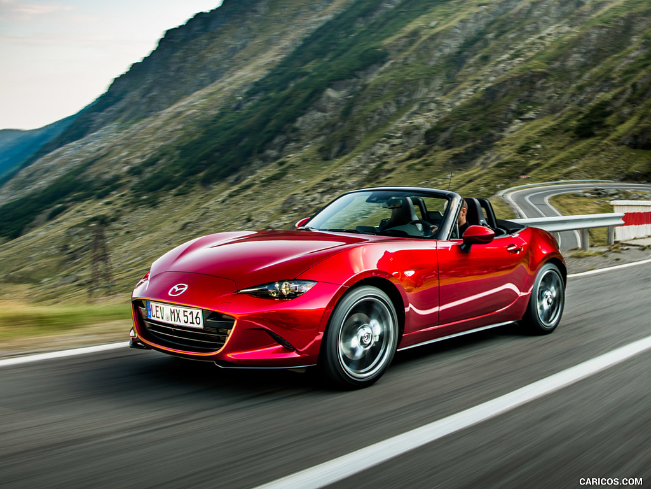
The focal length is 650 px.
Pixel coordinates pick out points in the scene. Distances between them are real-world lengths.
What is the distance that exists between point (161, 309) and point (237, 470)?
1.46 m

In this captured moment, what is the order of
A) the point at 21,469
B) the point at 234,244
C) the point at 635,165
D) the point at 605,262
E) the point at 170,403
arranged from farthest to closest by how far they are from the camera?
the point at 635,165 > the point at 605,262 > the point at 234,244 > the point at 170,403 > the point at 21,469

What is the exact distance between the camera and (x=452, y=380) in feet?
14.1

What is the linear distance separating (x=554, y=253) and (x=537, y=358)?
4.79 feet

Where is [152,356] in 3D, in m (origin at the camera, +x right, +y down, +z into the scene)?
(-1.30, 0.84, 4.91)

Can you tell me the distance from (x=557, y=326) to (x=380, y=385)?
2708 mm

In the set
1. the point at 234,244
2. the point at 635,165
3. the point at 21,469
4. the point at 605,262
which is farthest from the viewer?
the point at 635,165

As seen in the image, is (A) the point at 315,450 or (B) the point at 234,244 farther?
(B) the point at 234,244

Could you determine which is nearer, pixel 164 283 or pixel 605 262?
pixel 164 283

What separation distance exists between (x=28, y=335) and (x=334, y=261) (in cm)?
321

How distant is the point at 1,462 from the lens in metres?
2.85

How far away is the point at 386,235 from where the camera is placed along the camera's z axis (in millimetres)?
4875

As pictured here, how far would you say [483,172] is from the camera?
7662 centimetres

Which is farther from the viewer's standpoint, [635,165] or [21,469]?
[635,165]

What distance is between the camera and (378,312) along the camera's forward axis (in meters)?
4.24

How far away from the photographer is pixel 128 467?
2805 mm

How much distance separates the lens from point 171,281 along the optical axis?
4.12 m

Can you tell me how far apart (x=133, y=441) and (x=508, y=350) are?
3188 mm

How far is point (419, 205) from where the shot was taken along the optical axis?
5.48 m

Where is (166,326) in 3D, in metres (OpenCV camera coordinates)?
(-0.98, 0.51, 3.99)

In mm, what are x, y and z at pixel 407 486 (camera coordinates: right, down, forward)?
(339, 995, 2684)

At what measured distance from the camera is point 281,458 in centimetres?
296

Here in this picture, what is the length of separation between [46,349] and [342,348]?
254 centimetres
